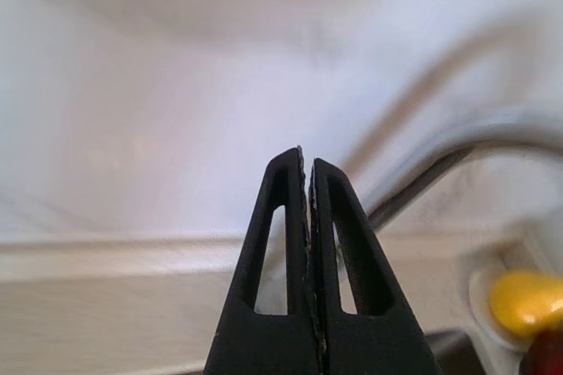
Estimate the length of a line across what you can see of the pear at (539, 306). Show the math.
True span ≈ 6.9 cm
Endpoints: (535, 334), (546, 274)
Span in the image = sqrt((546 - 535)^2 + (334 - 274)^2) = 61 px
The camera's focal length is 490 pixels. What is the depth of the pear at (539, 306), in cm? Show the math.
Depth = focal length * true span / span in the image = 490 * 6.9 / 61 = 55.4 cm
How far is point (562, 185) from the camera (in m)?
0.559
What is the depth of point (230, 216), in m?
0.419
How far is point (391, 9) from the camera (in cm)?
27.3
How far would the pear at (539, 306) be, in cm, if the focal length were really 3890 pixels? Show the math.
Depth = focal length * true span / span in the image = 3890 * 6.9 / 61 = 440.0 cm
